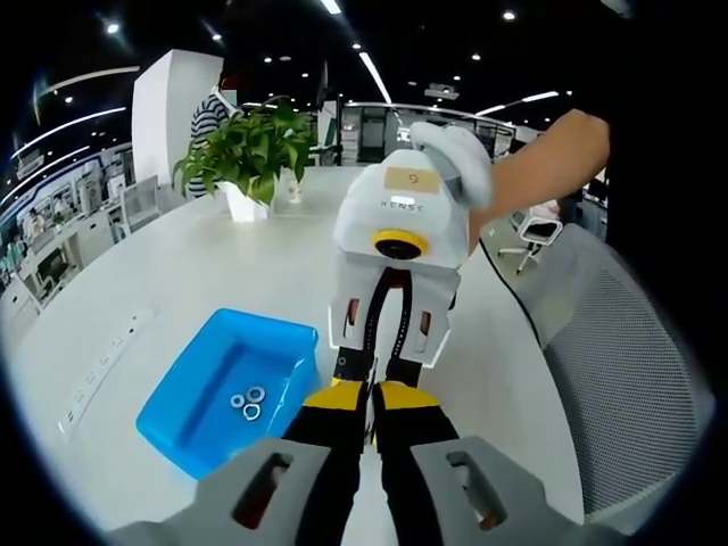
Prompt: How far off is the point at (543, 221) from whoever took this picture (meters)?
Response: 1.550 m.

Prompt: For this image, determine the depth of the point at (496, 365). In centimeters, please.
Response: 23.6 cm.

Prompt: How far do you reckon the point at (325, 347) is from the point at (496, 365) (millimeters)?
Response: 200 mm.

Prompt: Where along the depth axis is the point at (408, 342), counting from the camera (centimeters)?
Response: 14.8 cm.

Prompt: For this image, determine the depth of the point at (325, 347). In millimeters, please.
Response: 261 mm.

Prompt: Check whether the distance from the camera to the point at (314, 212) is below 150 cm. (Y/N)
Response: Y.

